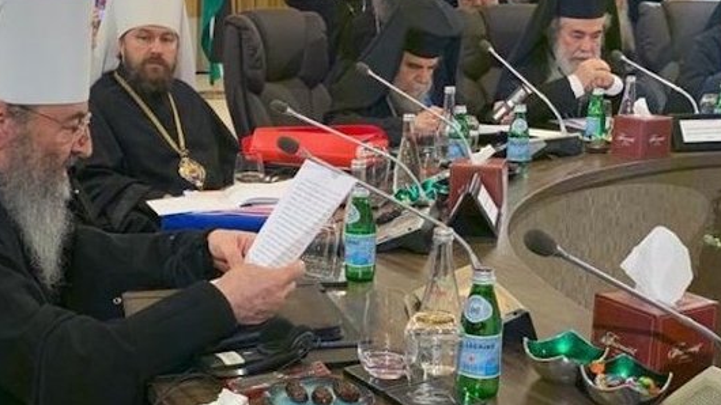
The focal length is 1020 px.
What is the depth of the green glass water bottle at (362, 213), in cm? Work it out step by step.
Endpoints: (359, 158), (359, 283)
Physical span ≈ 24.2 cm
Span in the image = 283 − 158 = 125 px
Depth = focal length × physical span / span in the image = 1020 × 24.2 / 125 = 197.5 cm
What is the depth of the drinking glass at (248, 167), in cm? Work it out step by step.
Endpoints: (250, 154), (250, 183)
Physical span ≈ 7.6 cm
Span in the image = 183 − 154 = 29 px
Depth = focal length × physical span / span in the image = 1020 × 7.6 / 29 = 267.3 cm
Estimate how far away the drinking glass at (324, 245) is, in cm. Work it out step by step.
Endpoints: (336, 211), (337, 284)
Physical span ≈ 15.0 cm
Span in the image = √((337 − 336)² + (284 − 211)²) = 73 px
Depth = focal length × physical span / span in the image = 1020 × 15.0 / 73 = 209.6 cm
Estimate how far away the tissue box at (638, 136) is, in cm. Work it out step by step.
Endpoints: (612, 136), (671, 136)
Physical span ≈ 19.2 cm
Span in the image = 671 − 612 = 59 px
Depth = focal length × physical span / span in the image = 1020 × 19.2 / 59 = 331.9 cm
